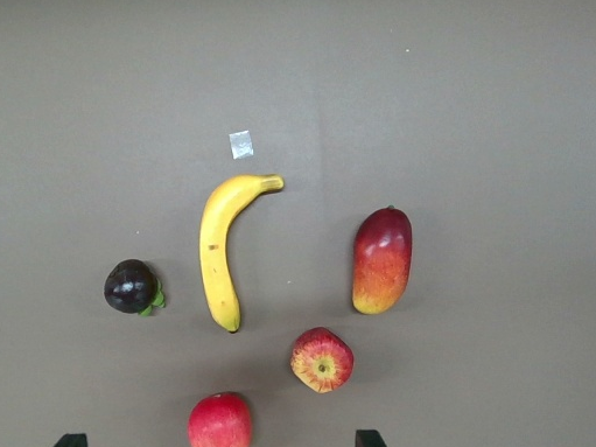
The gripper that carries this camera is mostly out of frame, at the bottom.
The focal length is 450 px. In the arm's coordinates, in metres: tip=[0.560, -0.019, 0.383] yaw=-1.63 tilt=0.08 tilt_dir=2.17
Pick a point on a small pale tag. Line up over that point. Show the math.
Small pale tag: pixel (240, 145)
Going straight down, the gripper lands at: (264, 278)
Offset right in the picture ~ -0.025 m
Offset up in the picture ~ 0.159 m
Picture right, in the arm's axes = (cos(yaw), sin(yaw)) = (cos(-1.63), sin(-1.63)) = (-0.059, -0.998)
Picture up, in the arm's axes = (-sin(yaw), cos(yaw)) = (0.998, -0.059)
Move = offset right * picture right + offset up * picture up = -0.025 * (-0.059, -0.998) + 0.159 * (0.998, -0.059) = (0.160, 0.016) m
Goal = tip + move = (0.560, -0.019) + (0.160, 0.016) = (0.720, -0.003) m
Distance to move = sqrt(0.160**2 + 0.016**2) = 0.161 m
Lined up before moving (within 0.02 m)? 0.161 >= 0.02, so no
